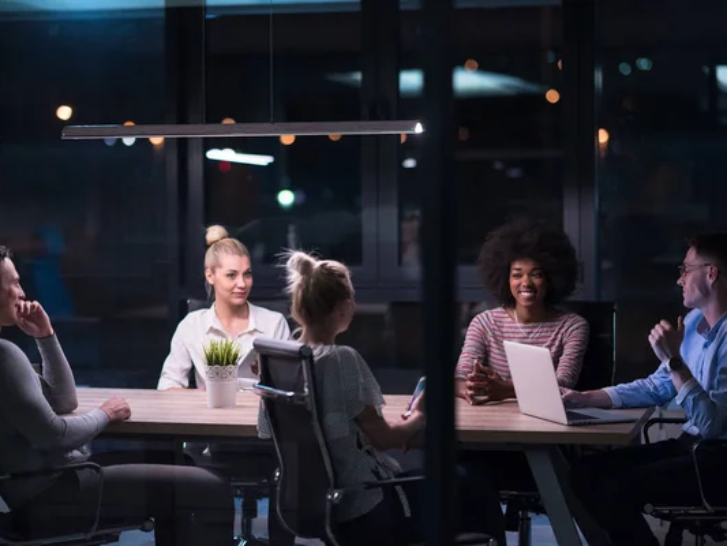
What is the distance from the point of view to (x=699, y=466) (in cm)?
387

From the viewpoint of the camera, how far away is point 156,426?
380 cm

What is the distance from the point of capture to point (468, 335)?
181 inches

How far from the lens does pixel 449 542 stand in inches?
82.0

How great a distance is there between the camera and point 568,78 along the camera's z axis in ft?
21.0

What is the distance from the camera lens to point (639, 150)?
630 cm

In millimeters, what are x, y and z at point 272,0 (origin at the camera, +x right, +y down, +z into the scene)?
(-515, -1533, 6751)

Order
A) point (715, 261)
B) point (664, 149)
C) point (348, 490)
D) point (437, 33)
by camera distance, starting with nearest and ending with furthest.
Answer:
point (437, 33)
point (348, 490)
point (715, 261)
point (664, 149)

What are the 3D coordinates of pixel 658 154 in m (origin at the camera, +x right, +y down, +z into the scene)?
(1.55, -0.62, 6.28)

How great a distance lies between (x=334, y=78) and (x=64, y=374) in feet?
10.3

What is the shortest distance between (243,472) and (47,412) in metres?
0.98

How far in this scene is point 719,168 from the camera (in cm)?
615

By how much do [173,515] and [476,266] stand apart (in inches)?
89.5

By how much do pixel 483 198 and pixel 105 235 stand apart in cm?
219

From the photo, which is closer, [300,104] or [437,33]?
[437,33]

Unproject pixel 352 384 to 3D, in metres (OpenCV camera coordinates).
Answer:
(-0.03, 0.31, 3.36)

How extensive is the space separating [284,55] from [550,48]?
146 centimetres

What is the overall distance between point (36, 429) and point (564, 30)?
3.93 metres

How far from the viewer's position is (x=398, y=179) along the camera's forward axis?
257 inches

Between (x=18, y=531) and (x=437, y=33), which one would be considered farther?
(x=18, y=531)

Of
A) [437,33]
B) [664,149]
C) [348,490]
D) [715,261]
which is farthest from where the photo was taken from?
[664,149]

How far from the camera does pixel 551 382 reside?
11.9 feet

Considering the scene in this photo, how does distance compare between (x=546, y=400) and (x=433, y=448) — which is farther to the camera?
(x=546, y=400)
